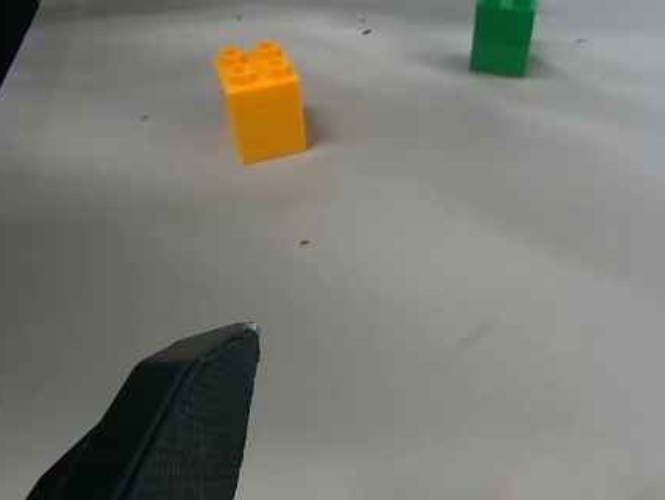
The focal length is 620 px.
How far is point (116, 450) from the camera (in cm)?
6.3
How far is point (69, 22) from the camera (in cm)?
32.3
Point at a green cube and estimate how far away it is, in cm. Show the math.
Position in the image: (506, 5)
Edges: (474, 21), (531, 29)
Size in the image = √((531 − 474)² + (29 − 21)²) = 58 px
Physical size ≈ 2.7 cm
Depth = focal length × physical size ÷ size in the image = 620 × 2.7 ÷ 58 = 28.9 cm
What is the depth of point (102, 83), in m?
0.29
